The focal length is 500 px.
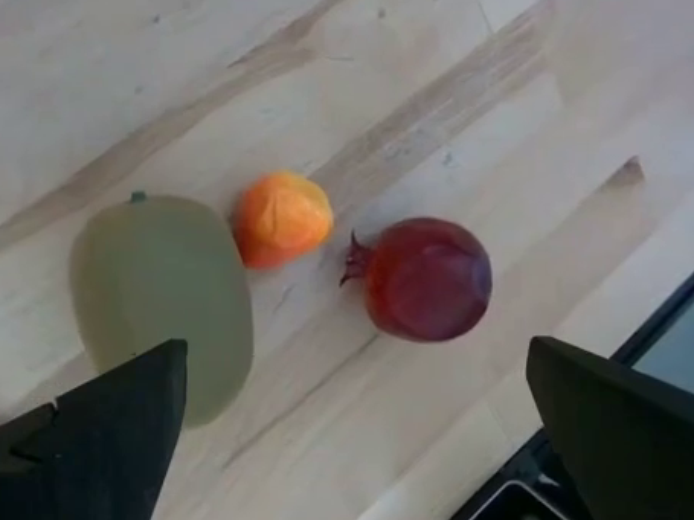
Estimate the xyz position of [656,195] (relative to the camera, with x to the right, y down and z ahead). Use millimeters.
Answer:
(165, -34, 276)

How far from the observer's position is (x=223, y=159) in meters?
0.169

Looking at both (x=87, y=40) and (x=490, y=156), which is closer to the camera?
(x=87, y=40)

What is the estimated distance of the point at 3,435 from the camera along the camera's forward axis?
6.0 centimetres

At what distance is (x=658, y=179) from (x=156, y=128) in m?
0.255

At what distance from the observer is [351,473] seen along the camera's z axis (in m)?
0.217

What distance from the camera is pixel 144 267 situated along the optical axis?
124 millimetres

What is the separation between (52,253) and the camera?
149mm

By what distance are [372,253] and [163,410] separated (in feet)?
0.346

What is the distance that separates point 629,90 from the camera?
252 millimetres

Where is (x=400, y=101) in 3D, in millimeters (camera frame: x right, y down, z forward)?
(20, -62, 196)

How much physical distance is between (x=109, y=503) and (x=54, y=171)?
114 millimetres

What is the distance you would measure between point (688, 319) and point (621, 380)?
276mm

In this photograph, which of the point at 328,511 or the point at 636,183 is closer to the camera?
the point at 328,511

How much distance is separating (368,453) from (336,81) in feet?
0.514

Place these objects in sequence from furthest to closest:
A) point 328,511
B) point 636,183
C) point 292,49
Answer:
point 636,183, point 328,511, point 292,49

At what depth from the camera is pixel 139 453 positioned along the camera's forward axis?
8.0cm

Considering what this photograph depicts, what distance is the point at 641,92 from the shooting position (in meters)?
0.256

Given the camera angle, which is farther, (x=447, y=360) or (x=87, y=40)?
(x=447, y=360)

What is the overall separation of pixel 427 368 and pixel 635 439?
14.9 cm

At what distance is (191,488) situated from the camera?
0.184 metres

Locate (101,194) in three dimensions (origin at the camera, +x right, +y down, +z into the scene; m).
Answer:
(-0.079, -0.021, 0.153)

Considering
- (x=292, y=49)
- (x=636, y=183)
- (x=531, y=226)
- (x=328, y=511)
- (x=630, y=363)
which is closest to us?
(x=292, y=49)
